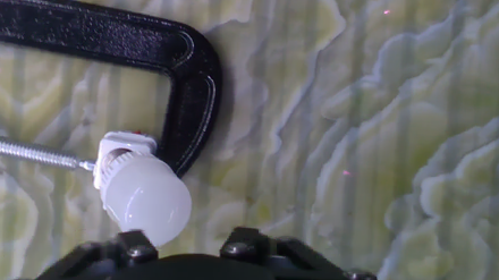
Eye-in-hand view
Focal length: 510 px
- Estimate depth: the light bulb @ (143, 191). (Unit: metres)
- About 0.310 m
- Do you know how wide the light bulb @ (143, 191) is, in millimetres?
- About 65 mm
